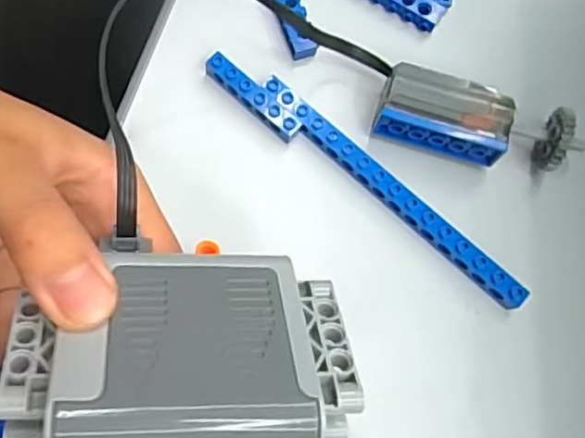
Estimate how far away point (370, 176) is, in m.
0.236
